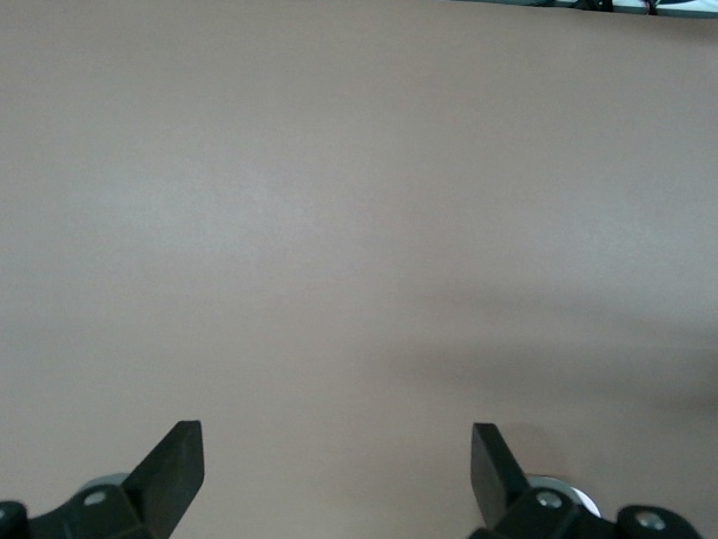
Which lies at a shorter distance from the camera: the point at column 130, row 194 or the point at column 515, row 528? the point at column 515, row 528
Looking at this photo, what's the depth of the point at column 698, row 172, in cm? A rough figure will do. approx. 58 cm
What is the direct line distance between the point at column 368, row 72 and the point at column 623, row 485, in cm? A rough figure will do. approx. 63 cm
